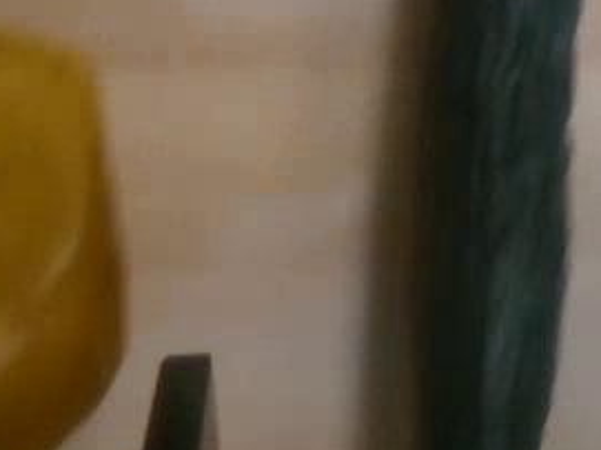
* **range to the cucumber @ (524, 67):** 12.1 inches.
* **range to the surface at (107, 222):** 10.4 inches.
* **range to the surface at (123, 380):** 11.5 inches.
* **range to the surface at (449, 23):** 12.5 inches.
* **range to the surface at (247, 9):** 12.7 inches.
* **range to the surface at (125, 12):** 12.4 inches.
